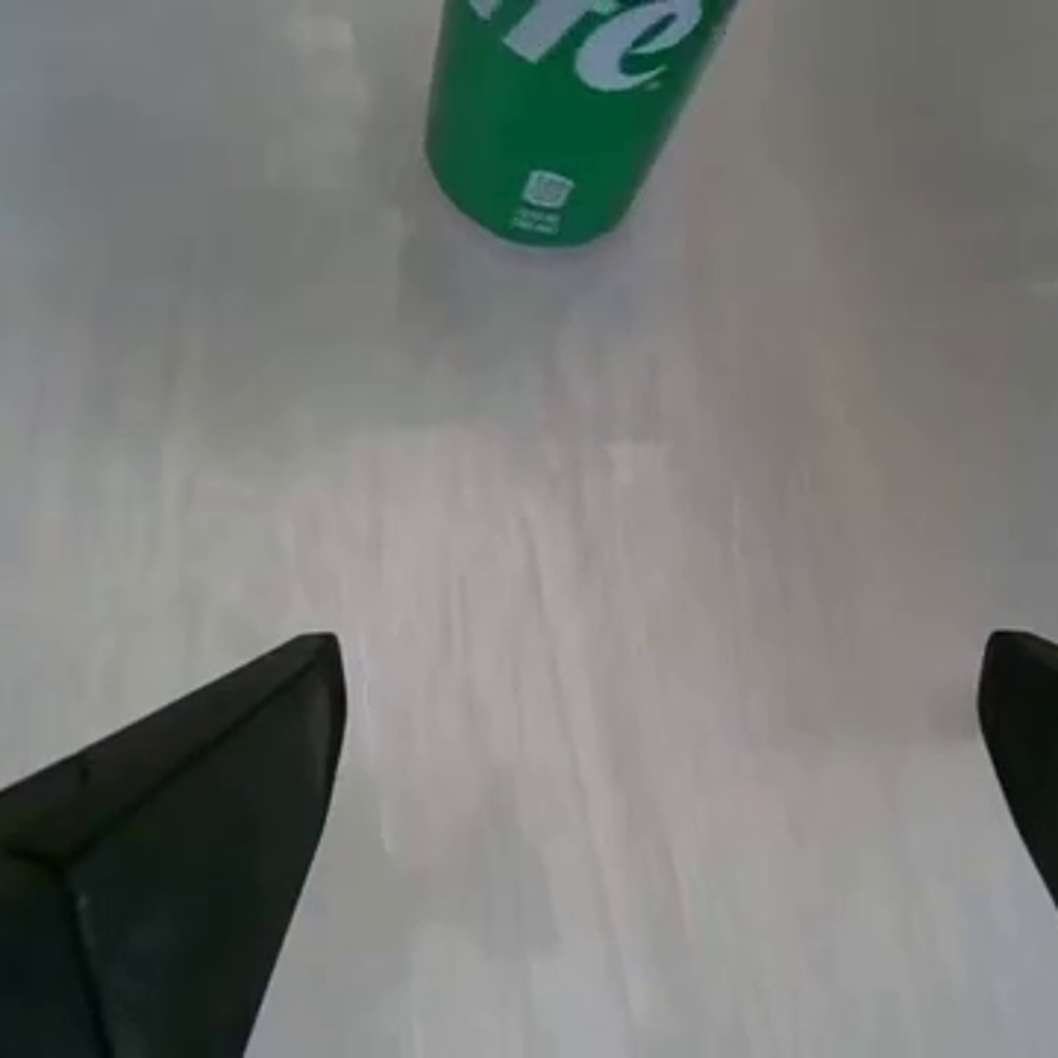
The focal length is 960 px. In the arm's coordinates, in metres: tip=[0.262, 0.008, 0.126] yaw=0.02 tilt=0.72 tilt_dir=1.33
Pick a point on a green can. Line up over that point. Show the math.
Green can: at (562, 72)
Spot straight below the gripper: (504, 775)
Gap right in the picture ≈ -0.001 m
Gap up in the picture ≈ 0.148 m
Picture right, in the arm's axes = (cos(yaw), sin(yaw)) = (cos(0.02), sin(0.02)) = (1.000, 0.020)
Picture up, in the arm's axes = (-sin(yaw), cos(yaw)) = (-0.020, 1.000)
Move = gap right · picture right + gap up · picture up = -0.001 · (1.000, 0.020) + 0.148 · (-0.020, 1.000) = (-0.004, 0.148) m
New position = tip + move = (0.262, 0.008) + (-0.004, 0.148) = (0.258, 0.156) m
Length of the move = √((-0.004)² + 0.148²) = 0.148 m
Already lined up (within 0.02 m)? 0.148 ≥ 0.02, so no
